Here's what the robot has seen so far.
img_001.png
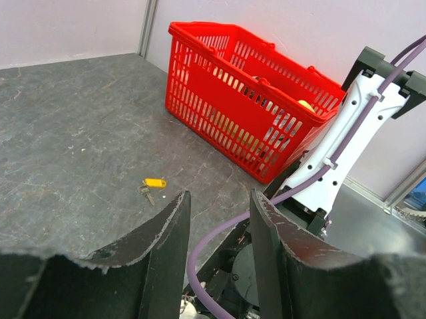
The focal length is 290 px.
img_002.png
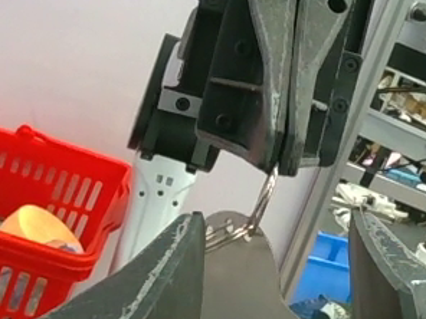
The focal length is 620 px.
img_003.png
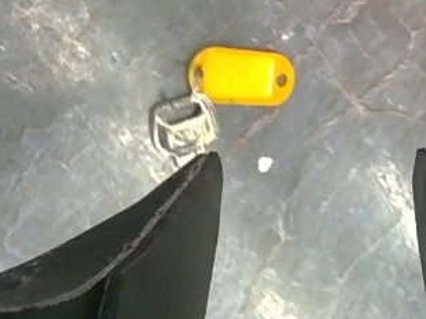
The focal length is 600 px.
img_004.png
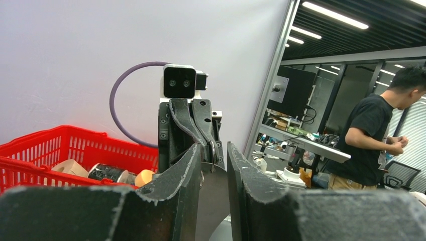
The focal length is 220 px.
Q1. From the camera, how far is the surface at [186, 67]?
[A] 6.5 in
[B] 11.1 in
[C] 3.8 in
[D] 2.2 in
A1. [B]

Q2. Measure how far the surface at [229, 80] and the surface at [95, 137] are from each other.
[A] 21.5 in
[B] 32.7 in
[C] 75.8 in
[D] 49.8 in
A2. [A]

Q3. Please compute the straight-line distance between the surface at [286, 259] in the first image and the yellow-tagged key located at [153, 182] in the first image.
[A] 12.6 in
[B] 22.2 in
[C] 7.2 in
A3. [B]

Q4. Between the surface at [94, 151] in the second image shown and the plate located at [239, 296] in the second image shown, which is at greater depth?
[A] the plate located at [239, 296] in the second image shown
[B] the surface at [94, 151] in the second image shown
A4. [B]

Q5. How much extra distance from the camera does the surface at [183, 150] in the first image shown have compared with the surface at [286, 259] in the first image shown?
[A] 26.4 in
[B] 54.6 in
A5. [A]

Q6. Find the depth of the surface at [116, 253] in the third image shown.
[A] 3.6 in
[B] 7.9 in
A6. [A]

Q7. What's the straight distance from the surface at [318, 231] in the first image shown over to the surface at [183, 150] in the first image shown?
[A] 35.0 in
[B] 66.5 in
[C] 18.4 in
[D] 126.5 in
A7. [C]

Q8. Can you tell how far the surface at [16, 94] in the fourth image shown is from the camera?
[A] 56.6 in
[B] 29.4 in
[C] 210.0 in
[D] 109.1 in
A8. [B]

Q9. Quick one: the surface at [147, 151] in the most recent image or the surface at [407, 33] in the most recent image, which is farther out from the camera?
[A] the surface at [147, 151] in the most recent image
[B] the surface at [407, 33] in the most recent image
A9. [B]

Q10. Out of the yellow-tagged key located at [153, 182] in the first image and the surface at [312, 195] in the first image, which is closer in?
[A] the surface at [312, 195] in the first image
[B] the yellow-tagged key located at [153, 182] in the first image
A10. [A]

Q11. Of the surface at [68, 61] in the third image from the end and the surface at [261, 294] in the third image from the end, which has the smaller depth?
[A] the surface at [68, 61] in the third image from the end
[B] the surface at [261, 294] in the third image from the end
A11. [B]

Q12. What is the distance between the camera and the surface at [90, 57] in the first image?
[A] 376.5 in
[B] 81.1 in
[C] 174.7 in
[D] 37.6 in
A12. [D]

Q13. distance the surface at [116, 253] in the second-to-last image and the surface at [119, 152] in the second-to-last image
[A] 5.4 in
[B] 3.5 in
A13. [A]

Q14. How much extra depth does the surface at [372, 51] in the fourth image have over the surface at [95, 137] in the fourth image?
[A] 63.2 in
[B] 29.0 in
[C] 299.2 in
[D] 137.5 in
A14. [D]

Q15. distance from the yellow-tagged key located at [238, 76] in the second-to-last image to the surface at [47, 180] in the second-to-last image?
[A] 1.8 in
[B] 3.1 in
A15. [B]

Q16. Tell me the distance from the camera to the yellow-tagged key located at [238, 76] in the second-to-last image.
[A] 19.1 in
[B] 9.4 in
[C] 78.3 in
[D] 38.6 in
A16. [B]

